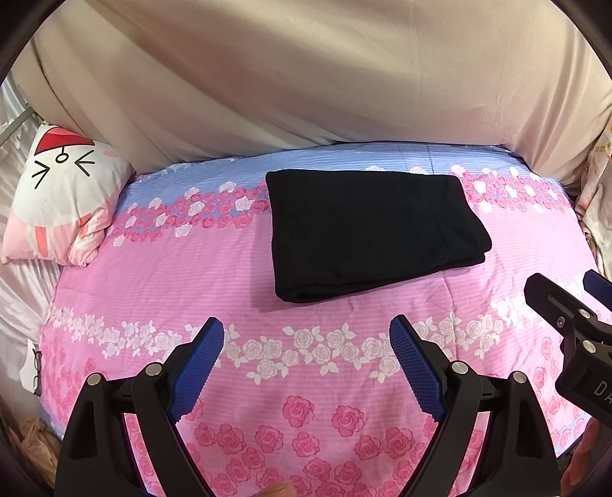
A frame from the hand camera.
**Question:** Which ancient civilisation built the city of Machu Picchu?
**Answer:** The Inca civilisation built Machu Picchu.

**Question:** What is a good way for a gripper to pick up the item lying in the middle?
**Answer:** Pinch a folded edge and lift slowly.

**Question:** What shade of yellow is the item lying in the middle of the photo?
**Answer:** It's black, not yellow.

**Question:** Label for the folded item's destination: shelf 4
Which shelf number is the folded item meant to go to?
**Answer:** Shelf 4

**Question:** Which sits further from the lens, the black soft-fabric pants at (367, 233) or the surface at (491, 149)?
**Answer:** surface at (491, 149)

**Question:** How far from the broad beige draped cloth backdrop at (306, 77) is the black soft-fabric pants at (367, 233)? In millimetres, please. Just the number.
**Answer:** 274

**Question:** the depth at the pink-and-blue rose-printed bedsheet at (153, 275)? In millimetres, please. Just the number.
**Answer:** 357

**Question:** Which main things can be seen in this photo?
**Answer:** A folded black cloth item, a rose-printed sheet, a pillow with a drawn face, beige draped fabric and gripper fingers with blue pads.

